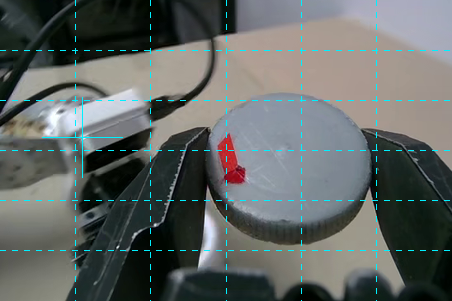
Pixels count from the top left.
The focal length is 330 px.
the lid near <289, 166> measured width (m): 0.05
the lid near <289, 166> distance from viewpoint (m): 0.09
